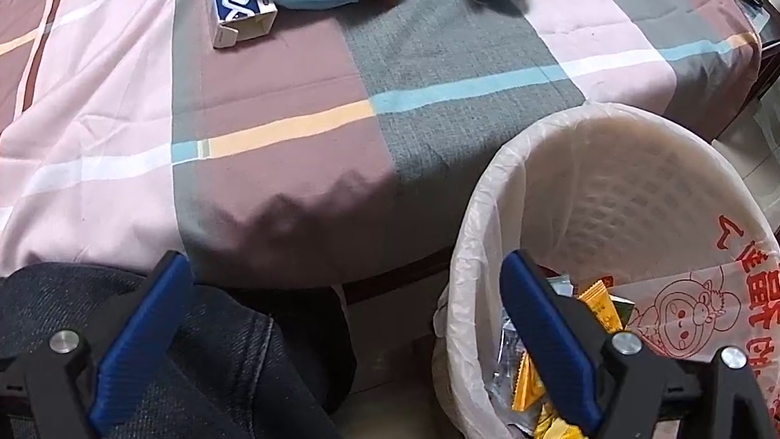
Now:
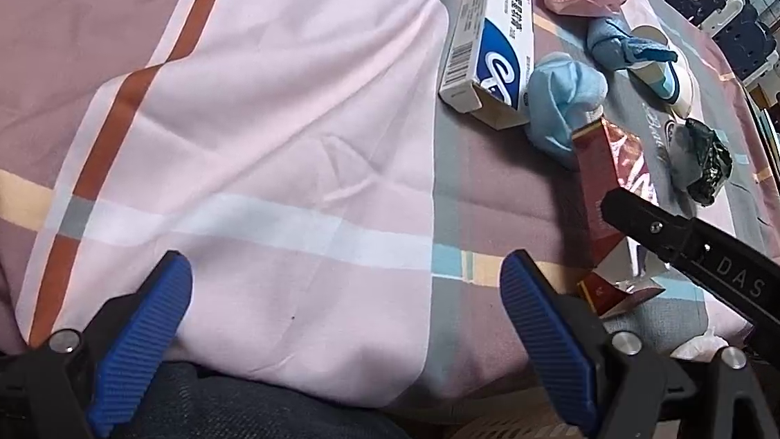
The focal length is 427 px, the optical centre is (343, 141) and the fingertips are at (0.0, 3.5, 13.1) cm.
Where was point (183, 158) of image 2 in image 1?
[29, 169]
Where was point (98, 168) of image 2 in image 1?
out of view
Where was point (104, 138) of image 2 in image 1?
out of view
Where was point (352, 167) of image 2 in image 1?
[103, 126]
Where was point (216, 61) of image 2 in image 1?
[29, 112]
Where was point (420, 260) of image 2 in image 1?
[163, 159]
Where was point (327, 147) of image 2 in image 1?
[83, 122]
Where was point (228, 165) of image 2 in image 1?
[45, 160]
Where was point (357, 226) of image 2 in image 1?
[119, 156]
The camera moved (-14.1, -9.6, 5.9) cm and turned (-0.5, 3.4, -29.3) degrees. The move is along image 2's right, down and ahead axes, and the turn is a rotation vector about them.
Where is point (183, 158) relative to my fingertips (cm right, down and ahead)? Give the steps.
Match in image 1: (29, 169)
Lens distortion: too large to triangulate
Estimated depth ≈ 14.7 cm
Right of the camera ≈ -5.8 cm
Down from the camera ≈ 0.6 cm
From the fingertips = (right, down, depth) − fingertips = (-5.8, 0.6, 14.7) − (0.0, 3.5, 13.1) = (-5.8, -2.9, 1.6) cm
Would closing now pinch that exact spot? no
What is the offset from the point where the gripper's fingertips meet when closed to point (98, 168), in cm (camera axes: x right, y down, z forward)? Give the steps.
Match in image 1: out of view, so can't triangulate
Estimated depth ≈ 13.0 cm
Right of the camera ≈ -8.5 cm
Down from the camera ≈ 1.0 cm
From the fingertips = (right, down, depth) − fingertips = (-8.5, 1.0, 13.0) − (0.0, 3.5, 13.1) = (-8.5, -2.5, -0.1) cm
Would closing now pinch that exact spot? no
